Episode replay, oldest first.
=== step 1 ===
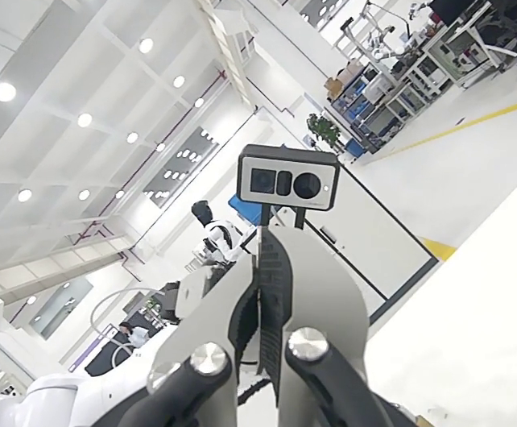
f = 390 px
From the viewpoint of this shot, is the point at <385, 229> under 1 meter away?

no

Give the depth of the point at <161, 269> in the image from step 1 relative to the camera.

approximately 5.87 meters

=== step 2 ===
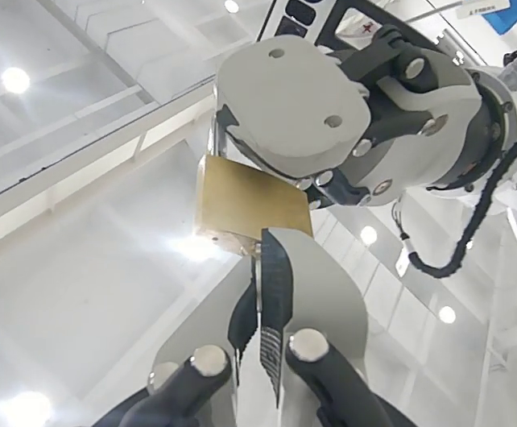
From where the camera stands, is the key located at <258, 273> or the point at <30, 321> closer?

the key located at <258, 273>

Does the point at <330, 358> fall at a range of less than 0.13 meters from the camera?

yes

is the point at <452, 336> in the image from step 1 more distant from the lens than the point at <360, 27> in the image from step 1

no

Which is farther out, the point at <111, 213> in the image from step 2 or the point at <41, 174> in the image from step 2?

the point at <111, 213> in the image from step 2

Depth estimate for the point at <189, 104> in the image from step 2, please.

approximately 3.76 meters

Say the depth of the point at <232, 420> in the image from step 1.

approximately 0.09 meters

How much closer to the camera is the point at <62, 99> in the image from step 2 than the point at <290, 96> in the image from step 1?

2.84 meters

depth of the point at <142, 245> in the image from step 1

approximately 5.97 meters

